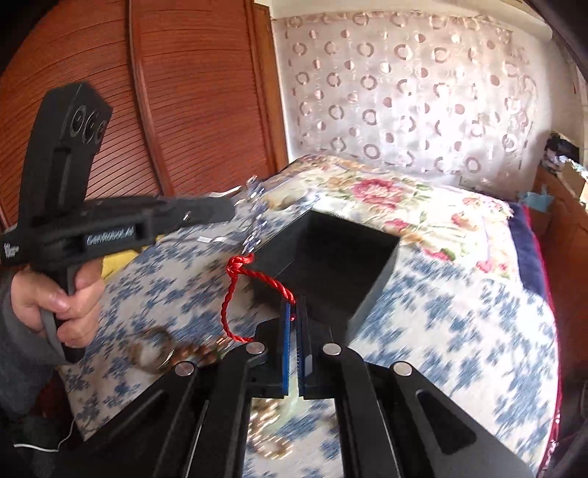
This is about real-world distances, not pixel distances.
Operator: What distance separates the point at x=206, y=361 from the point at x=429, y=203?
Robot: Approx. 1.09 m
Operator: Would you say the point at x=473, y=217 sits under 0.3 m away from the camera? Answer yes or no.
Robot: No
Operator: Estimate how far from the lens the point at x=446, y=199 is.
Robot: Approx. 0.93 m
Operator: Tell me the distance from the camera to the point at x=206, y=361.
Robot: Approx. 0.19 m
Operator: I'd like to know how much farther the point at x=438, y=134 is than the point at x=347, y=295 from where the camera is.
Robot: Approx. 1.15 m
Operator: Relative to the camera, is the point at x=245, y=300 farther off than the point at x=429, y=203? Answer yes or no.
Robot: No
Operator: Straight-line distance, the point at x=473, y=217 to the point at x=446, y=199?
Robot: Approx. 0.19 m
